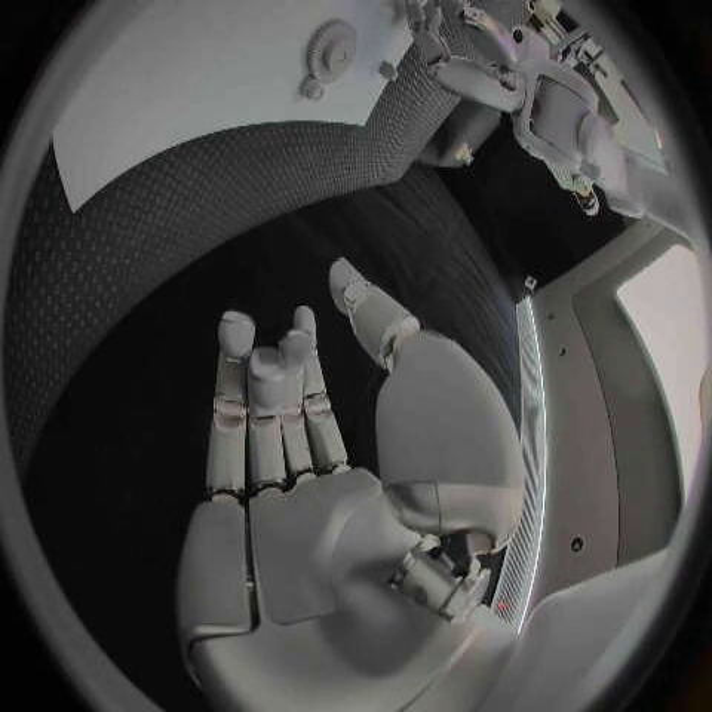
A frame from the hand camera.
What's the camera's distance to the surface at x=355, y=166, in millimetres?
Approximately 367 mm.

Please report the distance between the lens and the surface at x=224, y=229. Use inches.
8.7 in, roughly.

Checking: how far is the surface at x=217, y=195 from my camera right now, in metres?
It's roughly 0.171 m from the lens.

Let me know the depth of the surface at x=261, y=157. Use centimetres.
It's roughly 18.3 cm from the lens.

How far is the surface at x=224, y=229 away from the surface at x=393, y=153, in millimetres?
That's roughly 470 mm.

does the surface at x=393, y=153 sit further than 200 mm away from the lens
Yes

